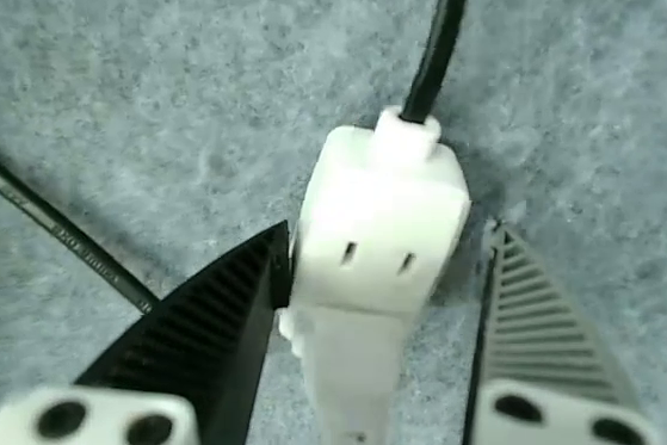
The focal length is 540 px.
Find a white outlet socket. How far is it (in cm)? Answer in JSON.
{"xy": [383, 222], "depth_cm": 10.4}
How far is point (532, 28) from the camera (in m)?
0.11
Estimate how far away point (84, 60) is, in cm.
11.6
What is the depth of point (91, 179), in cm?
12.9
